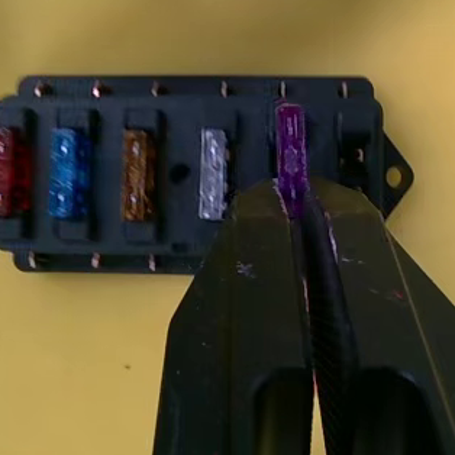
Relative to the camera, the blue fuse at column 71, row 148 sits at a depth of 13.4 centimeters.
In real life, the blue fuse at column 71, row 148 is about 2.1 centimeters long.
